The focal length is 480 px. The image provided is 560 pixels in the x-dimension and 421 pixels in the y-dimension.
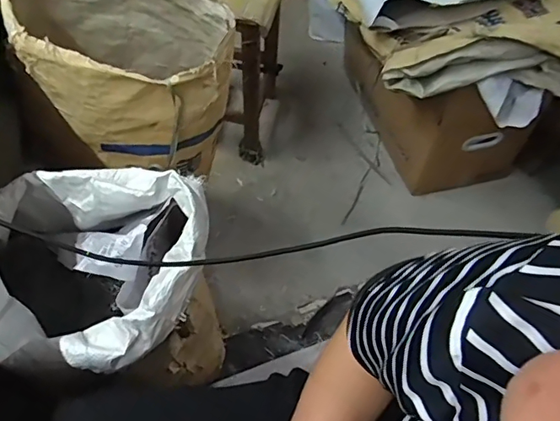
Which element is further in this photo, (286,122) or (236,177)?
(286,122)

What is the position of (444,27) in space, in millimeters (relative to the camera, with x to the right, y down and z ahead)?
(364, -412, 1122)

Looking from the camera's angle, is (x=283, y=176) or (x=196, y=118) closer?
(x=196, y=118)

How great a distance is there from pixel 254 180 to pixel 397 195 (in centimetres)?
44.1

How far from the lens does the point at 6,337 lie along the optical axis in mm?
560

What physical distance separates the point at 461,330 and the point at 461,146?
1.216 m

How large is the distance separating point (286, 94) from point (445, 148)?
0.711 m

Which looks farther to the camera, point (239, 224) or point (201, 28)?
point (239, 224)

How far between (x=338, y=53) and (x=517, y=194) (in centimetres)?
83.4

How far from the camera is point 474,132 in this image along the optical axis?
1319 mm

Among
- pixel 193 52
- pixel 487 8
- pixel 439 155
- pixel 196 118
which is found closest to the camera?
pixel 196 118

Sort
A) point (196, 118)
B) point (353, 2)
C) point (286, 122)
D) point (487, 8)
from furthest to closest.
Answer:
point (286, 122) → point (353, 2) → point (487, 8) → point (196, 118)

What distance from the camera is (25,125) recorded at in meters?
1.064

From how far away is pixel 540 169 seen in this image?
157.3cm

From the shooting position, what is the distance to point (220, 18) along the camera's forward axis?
33.43 inches

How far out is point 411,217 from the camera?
1488mm

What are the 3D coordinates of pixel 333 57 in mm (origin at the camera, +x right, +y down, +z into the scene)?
(202, -592, 1888)

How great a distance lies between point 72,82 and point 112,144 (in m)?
0.142

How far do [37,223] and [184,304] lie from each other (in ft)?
1.056

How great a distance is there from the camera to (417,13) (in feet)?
3.655

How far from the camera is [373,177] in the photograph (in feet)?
5.009

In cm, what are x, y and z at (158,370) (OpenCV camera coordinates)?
(-18.9, 24.6, 73.4)

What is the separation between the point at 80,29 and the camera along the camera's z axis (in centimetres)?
94.0
